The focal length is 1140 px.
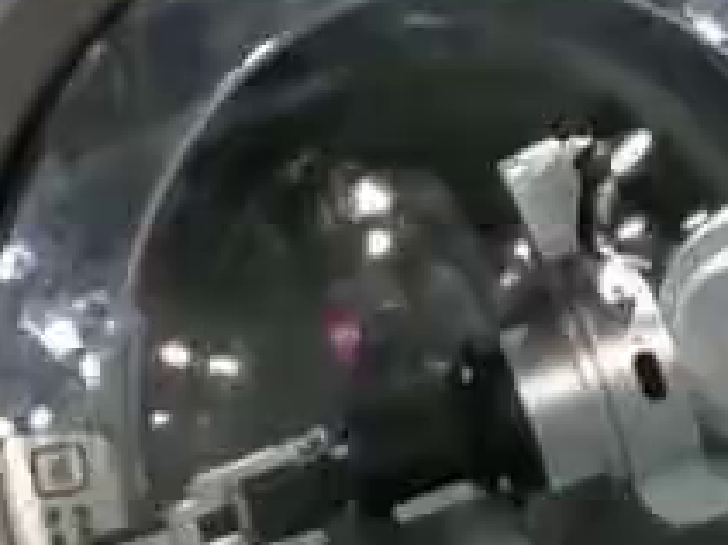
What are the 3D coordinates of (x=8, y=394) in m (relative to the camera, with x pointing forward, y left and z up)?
(0.536, 0.173, -0.059)

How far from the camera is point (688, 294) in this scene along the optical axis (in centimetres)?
40.8

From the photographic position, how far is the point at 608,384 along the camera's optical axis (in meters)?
0.410

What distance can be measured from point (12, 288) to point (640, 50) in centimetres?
36.6

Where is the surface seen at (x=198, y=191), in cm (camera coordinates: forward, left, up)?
(59.4, 8.7, 4.2)

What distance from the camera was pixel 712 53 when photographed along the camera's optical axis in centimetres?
65.8

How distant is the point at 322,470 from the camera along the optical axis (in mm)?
423

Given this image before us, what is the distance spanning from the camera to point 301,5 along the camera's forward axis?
0.604 m

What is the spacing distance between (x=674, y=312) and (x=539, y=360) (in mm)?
49

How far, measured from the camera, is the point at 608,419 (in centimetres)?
41.1

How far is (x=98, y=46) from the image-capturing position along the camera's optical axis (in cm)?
57.4

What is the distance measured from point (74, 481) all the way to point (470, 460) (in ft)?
0.702

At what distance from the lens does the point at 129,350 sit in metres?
0.559

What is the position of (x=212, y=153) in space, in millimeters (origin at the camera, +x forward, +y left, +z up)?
(594, 80, 61)

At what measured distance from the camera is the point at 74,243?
0.557m
